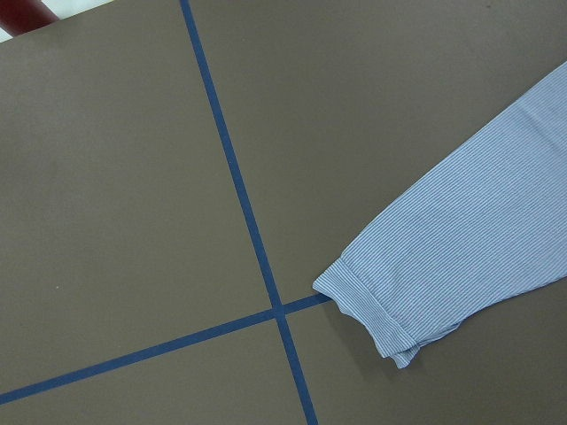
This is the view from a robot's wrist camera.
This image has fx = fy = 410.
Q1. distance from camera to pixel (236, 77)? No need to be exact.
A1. 459 mm

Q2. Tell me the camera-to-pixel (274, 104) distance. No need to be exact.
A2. 450 mm

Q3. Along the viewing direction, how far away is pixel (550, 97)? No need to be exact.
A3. 422 mm

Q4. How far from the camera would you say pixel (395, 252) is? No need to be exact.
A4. 410 mm

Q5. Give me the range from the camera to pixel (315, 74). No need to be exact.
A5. 451 mm

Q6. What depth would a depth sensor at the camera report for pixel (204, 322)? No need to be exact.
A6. 423 mm

